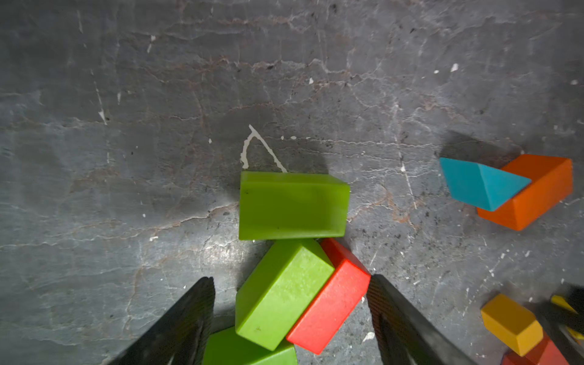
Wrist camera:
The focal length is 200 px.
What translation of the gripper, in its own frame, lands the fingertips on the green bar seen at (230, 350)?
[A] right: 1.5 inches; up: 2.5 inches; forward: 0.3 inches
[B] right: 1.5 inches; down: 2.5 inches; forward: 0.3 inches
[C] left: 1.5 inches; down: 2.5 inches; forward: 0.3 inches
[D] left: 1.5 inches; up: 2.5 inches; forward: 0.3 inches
C

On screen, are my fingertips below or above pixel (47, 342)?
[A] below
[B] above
B

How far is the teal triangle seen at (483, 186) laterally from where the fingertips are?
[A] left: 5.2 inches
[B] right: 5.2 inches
B

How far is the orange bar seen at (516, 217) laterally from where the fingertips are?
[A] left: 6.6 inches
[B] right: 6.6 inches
B

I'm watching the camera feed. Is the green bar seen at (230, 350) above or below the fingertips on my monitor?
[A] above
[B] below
B

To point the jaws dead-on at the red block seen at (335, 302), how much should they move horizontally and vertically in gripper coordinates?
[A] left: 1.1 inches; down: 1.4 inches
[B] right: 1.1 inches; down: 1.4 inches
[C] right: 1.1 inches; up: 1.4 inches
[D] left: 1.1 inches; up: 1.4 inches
B

